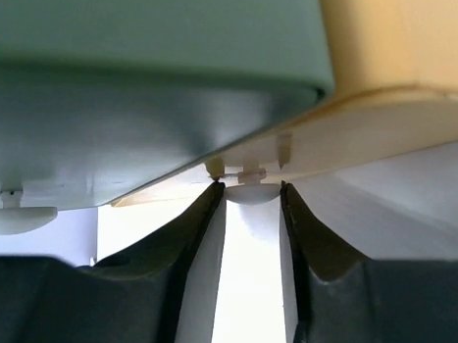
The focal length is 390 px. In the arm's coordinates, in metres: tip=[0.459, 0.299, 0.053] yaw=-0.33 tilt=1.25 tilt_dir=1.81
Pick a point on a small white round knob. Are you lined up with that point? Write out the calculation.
Small white round knob: pixel (252, 193)
Spot straight below the gripper: (323, 190)
Gap right in the picture ≈ 0.009 m (as if seen from straight overhead; perspective puts the point's pixel left of the landing spot)
Gap up in the picture ≈ 0.000 m
Picture right, in the arm's axes = (cos(yaw), sin(yaw)) = (cos(-0.33), sin(-0.33)) = (0.946, -0.324)
Picture up, in the arm's axes = (-sin(yaw), cos(yaw)) = (0.324, 0.946)
Move = gap right × picture right + gap up × picture up = 0.009 × (0.946, -0.324) + 0.000 × (0.324, 0.946) = (0.009, -0.003) m
Target = tip + move = (0.459, 0.299) + (0.009, -0.003) = (0.468, 0.296) m
Length of the move = √(0.009² + (-0.003)²) = 0.009 m
Lined up (within 0.02 m)? 0.009 < 0.02, so yes
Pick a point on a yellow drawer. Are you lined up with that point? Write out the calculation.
Yellow drawer: pixel (446, 7)
Spot straight below the gripper: (323, 190)
Gap right in the picture ≈ 0.094 m
Gap up in the picture ≈ 0.037 m
Picture right, in the arm's axes = (cos(yaw), sin(yaw)) = (cos(-0.33), sin(-0.33)) = (0.946, -0.324)
Picture up, in the arm's axes = (-sin(yaw), cos(yaw)) = (0.324, 0.946)
Move = gap right × picture right + gap up × picture up = 0.094 × (0.946, -0.324) + 0.037 × (0.324, 0.946) = (0.101, 0.005) m
Target = tip + move = (0.459, 0.299) + (0.101, 0.005) = (0.560, 0.304) m
Length of the move = √(0.101² + 0.005²) = 0.101 m
Lined up (within 0.02 m)? 0.101 ≥ 0.02, so no
